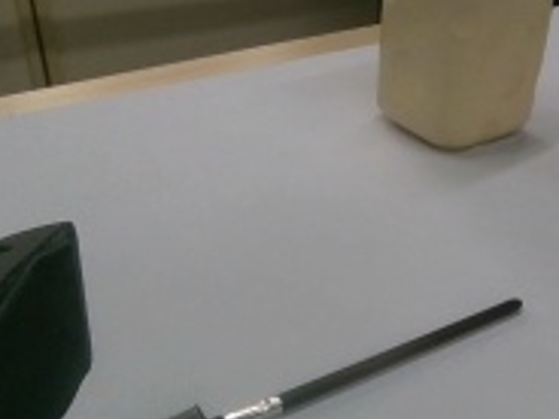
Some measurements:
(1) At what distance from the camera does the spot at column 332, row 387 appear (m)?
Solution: 0.236
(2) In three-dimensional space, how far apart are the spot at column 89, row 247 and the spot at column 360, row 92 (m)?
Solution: 0.241
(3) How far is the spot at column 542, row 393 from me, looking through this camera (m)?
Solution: 0.234
